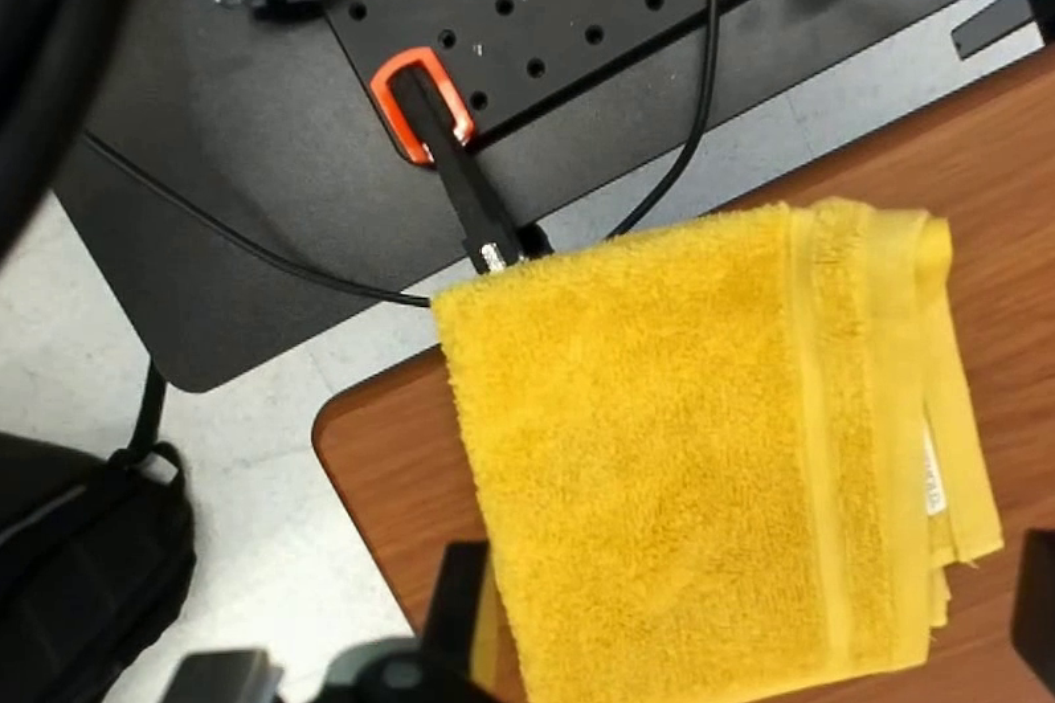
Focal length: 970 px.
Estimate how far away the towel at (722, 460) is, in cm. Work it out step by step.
Physical size ≈ 17.2 cm
Endpoints: (481, 513), (972, 407)
Size in pixels = √((972 − 481)² + (513 − 407)²) = 502 px
Depth = focal length × physical size ÷ size in pixels = 970 × 17.2 ÷ 502 = 33.2 cm
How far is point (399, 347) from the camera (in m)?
1.076
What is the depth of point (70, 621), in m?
0.992
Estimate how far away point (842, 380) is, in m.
0.316
